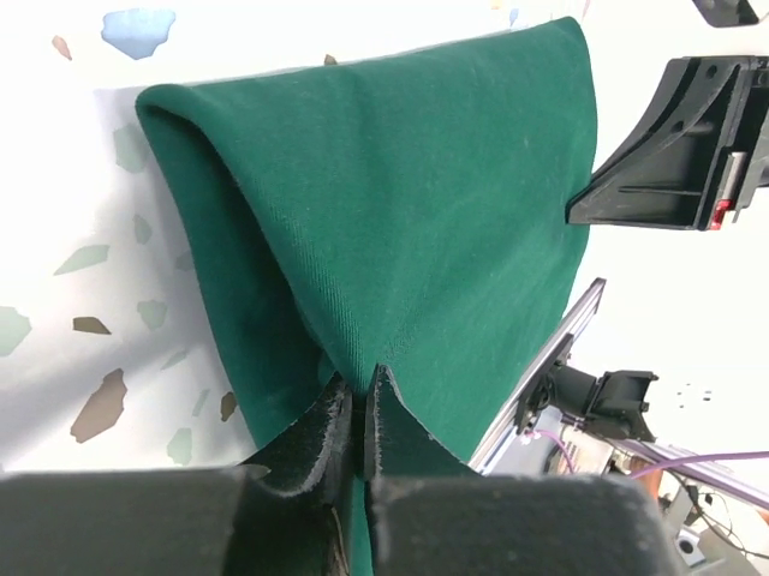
What is the lateral distance, with direction, from the gripper tips to the green cloth at [373, 204]?
0.002 metres to the right
Forward gap along the gripper's pointing direction between gripper tips and the green cloth at [373, 204]?
A) 0.042 metres
B) 0.130 metres
C) 0.061 metres
D) 0.089 metres
A)
